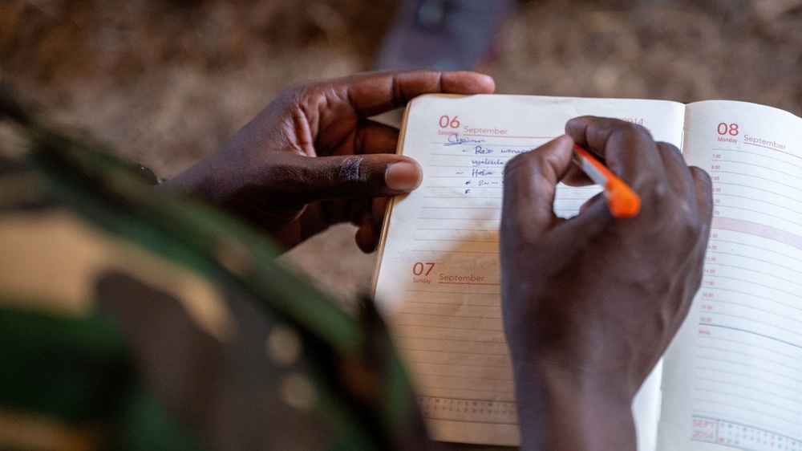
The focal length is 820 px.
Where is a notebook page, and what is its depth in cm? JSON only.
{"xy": [466, 249], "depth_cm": 47.7}
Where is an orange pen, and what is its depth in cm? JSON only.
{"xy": [609, 184], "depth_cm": 37.8}
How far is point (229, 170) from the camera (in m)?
0.529
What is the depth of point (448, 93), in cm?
52.7
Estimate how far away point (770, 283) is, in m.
0.450
